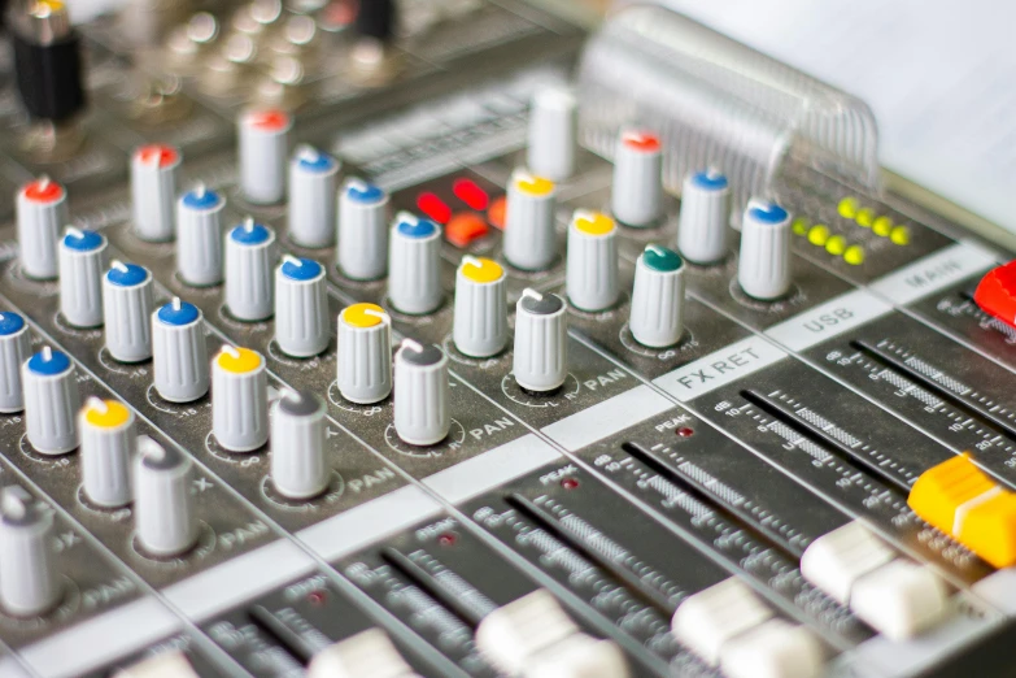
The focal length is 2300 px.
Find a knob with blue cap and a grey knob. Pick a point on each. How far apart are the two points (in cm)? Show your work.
Knob with blue cap: pixel (764, 251), depth ≈ 37.5 cm
Grey knob: pixel (162, 499), depth ≈ 31.2 cm
Difference in the image plane ≈ 9.6 cm
Depth difference = 37.5 − 31.2 = 6.3 cm
Total distance = √(difference in the image plane² + depth difference²) = √(9.6² + 6.3²) = 11.5 cm
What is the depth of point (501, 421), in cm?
34.8
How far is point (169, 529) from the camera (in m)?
0.315
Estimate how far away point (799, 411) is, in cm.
35.1
